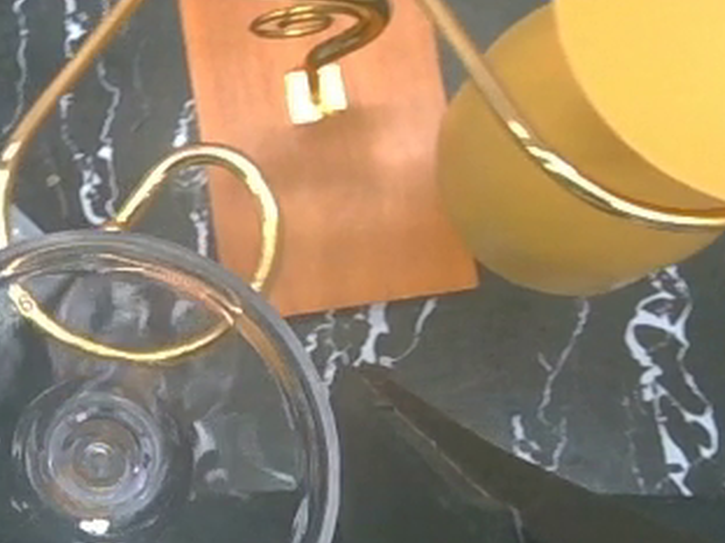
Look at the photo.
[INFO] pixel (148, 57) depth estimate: 0.526 metres
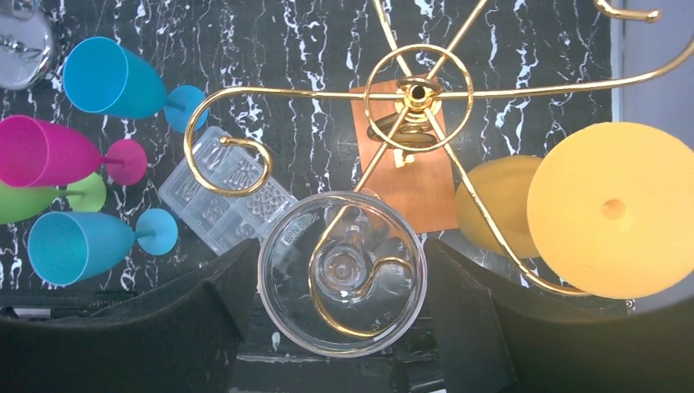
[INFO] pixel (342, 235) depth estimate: 0.153 metres
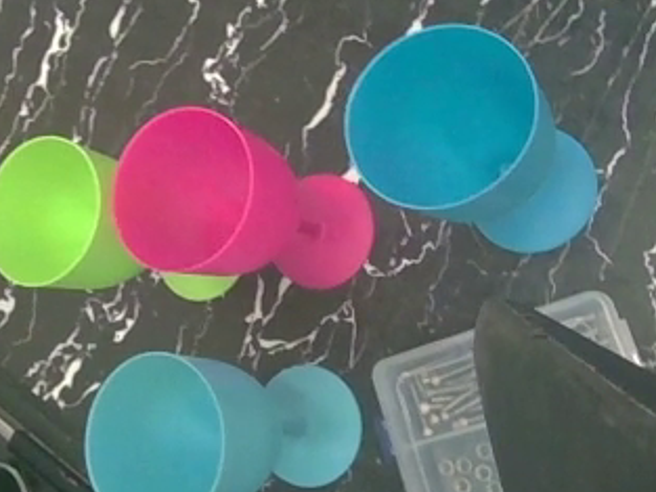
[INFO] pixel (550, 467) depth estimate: 0.120 metres
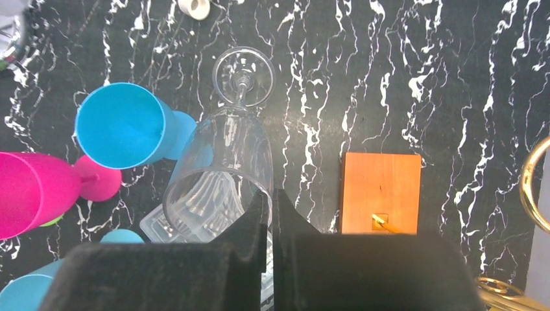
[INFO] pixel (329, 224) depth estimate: 0.449 metres
